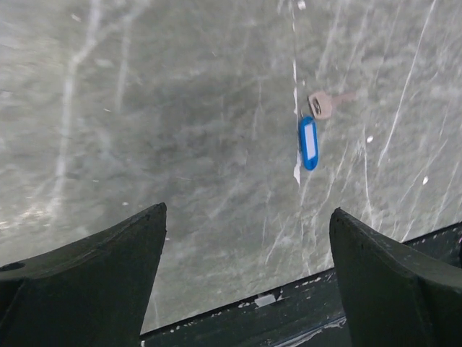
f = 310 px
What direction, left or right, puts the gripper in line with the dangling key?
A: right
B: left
A: right
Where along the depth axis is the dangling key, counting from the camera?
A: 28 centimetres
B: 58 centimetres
A: 28 centimetres
